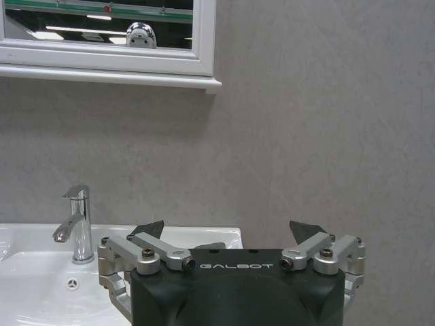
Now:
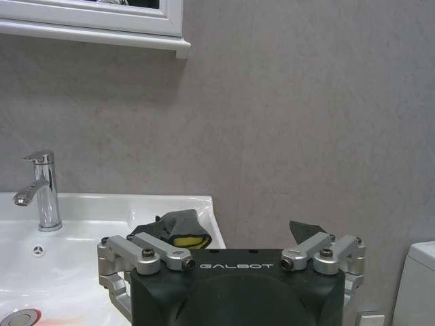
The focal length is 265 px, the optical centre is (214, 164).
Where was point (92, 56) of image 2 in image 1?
[125, 94]
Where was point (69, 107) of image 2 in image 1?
[103, 142]
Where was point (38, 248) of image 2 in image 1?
[72, 282]
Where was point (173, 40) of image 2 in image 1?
[204, 79]
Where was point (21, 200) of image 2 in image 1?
[60, 237]
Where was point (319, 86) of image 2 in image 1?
[348, 117]
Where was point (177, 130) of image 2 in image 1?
[205, 163]
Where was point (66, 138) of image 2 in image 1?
[100, 172]
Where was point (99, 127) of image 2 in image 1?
[131, 161]
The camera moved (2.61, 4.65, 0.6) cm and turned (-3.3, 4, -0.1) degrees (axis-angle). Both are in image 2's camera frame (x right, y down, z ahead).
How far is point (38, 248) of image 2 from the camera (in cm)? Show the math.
In image 1: (72, 282)
Lens distortion: small
Corrected for the turn = (72, 282) rotated by (3.3, -4, 0.1) degrees = (51, 268)
Parallax in y = 268 - 248 = 20 px
Pixels from centre = 268 - 164 = 104 px
Depth = (focal length · move down - pixels from centre · move ahead) / parallax = (265 · 4.65 - 104 · 0.6) / 20 = (1232.25 - 62.4) / 20 = 1169.85 / 20 = 58.5 cm
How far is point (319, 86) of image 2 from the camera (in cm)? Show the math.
In image 1: (348, 117)
Lens distortion: small
Corrected for the turn = (348, 117) rotated by (3.3, -4, 0.1) degrees = (327, 103)
Parallax in y = 103 - 86 = 17 px
Pixels from centre = 103 - 164 = -61 px
Depth = (focal length · move down - pixels from centre · move ahead) / parallax = (265 · 4.65 - (-61) · 0.6) / 17 = (1232.25 - (-36.6)) / 17 = 1268.85 / 17 = 74.6 cm
